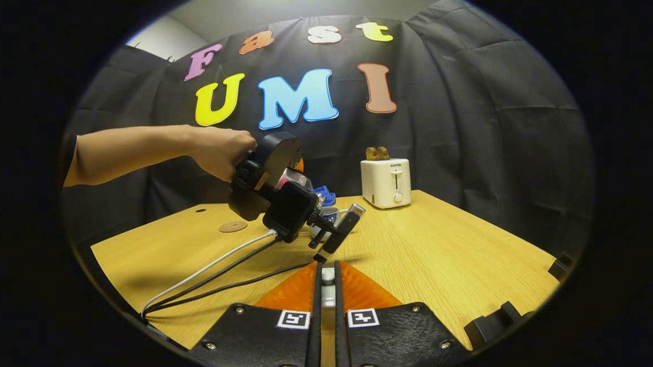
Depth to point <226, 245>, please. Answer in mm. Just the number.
358
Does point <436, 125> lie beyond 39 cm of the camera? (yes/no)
yes
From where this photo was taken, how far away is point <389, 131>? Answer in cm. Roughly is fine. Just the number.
74
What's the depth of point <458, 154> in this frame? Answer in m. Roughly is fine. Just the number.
0.63
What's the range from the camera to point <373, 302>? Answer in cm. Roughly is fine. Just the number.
8
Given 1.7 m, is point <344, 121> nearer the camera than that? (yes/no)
yes
